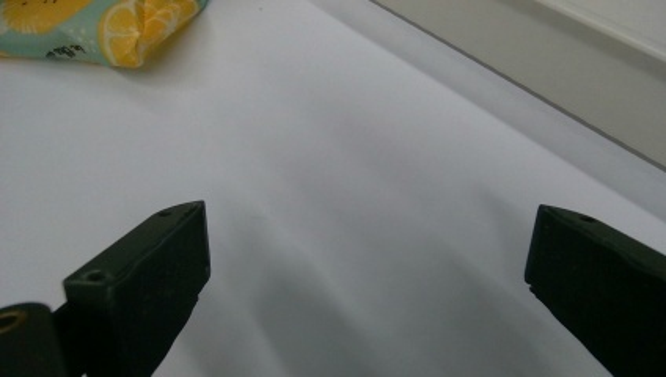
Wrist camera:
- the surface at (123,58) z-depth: 13.4 cm
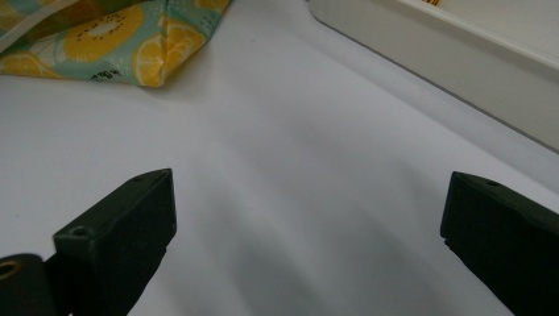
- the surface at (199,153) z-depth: 14.4 cm
